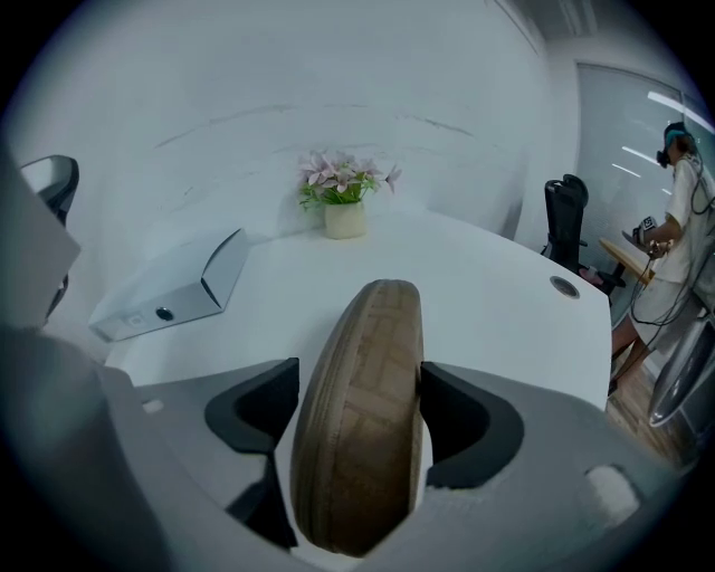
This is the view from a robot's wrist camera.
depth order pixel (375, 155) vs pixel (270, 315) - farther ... pixel (375, 155)
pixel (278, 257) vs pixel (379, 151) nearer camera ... pixel (278, 257)
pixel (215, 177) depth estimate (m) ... 0.271
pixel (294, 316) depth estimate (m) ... 0.198
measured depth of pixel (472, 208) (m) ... 0.675
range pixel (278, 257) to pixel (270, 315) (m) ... 0.164
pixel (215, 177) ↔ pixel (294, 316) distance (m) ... 0.374
